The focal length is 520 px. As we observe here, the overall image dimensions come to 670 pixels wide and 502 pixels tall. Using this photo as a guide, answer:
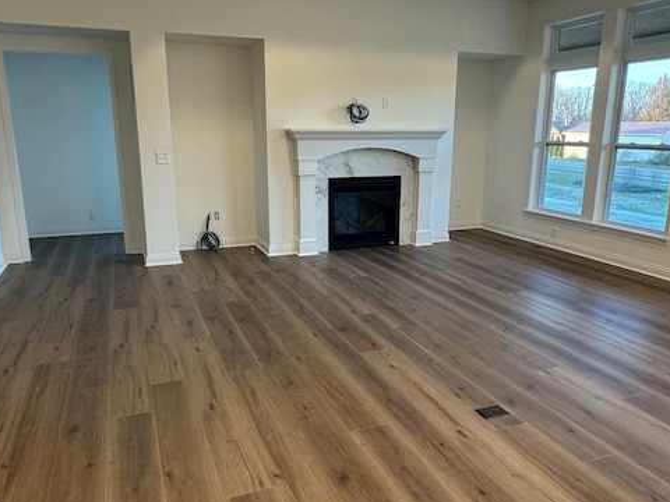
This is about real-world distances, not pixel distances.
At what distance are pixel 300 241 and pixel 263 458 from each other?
12.3 feet

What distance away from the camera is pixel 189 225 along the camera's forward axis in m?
6.01

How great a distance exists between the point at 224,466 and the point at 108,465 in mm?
488

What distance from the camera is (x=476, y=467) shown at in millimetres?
2148

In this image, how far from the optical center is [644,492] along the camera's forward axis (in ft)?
6.53

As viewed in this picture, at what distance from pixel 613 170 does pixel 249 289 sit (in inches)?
158

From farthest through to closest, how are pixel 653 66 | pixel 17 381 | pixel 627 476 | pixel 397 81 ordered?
pixel 397 81
pixel 653 66
pixel 17 381
pixel 627 476

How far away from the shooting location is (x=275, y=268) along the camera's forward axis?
17.3 ft

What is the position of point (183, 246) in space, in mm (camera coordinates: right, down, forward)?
(-1760, -54, 6041)

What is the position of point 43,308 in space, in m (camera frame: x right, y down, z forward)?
(-2.30, 0.46, 4.09)

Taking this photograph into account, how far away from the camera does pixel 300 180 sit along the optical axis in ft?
18.8

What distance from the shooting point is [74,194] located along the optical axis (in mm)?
6890

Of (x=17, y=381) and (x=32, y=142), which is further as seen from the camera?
(x=32, y=142)

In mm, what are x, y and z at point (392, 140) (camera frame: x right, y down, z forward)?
(664, -1264, 5951)

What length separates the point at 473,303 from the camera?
4233 millimetres

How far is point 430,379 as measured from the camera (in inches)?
115

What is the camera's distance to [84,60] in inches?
260

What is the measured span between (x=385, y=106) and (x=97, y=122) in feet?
12.4

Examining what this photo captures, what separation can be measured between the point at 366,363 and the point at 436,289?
5.48 ft

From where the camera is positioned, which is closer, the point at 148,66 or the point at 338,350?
the point at 338,350

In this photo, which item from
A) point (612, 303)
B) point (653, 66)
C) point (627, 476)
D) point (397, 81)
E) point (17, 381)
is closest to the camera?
point (627, 476)

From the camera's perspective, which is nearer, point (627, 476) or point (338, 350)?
point (627, 476)

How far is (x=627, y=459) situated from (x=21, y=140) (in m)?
7.17
